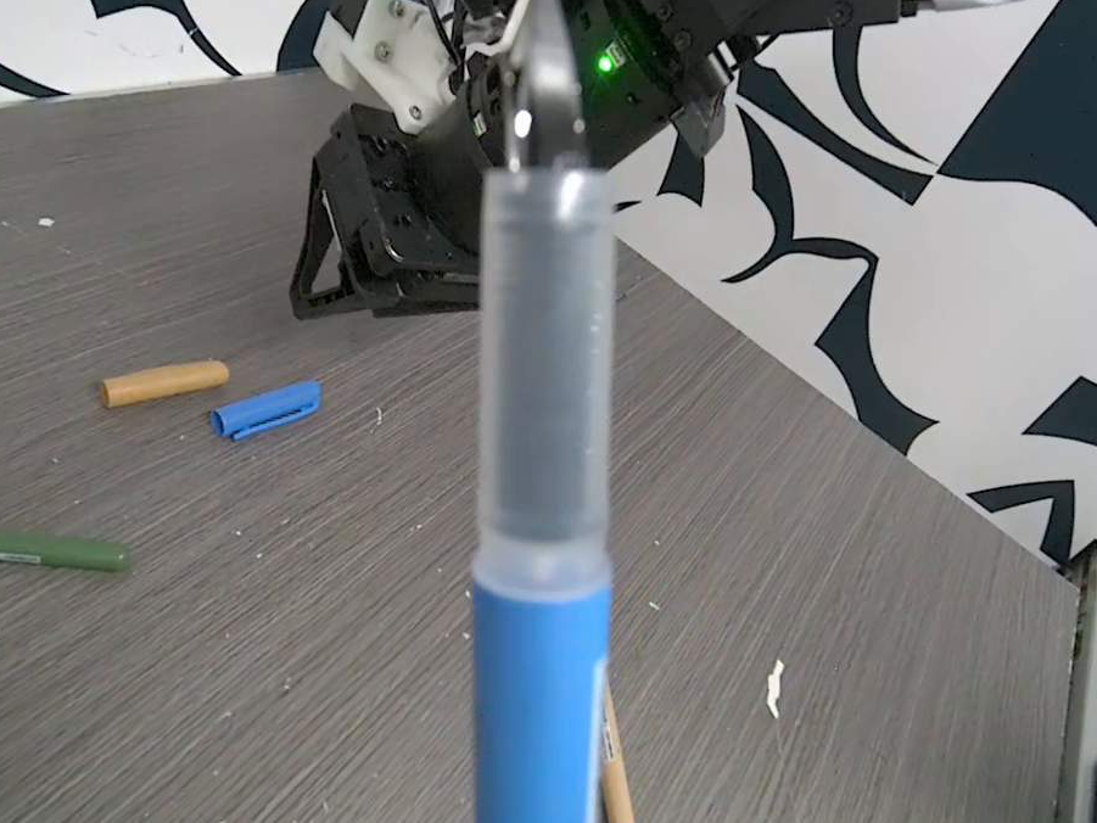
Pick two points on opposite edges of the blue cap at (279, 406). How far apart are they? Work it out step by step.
True span ≈ 5.6 cm
Opposite edges: (214, 429), (321, 393)
Apparent span = √((321 - 214)² + (429 - 393)²) = 113 px
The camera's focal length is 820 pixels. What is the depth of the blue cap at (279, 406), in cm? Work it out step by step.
Distance = focal length · true span / apparent span = 820 · 5.6 / 113 = 40.6 cm
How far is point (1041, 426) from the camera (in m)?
0.624
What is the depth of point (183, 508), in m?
0.363
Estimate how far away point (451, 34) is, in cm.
34.1
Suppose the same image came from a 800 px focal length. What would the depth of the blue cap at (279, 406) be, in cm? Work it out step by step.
Distance = focal length · true span / apparent span = 800 · 5.6 / 113 = 39.6 cm
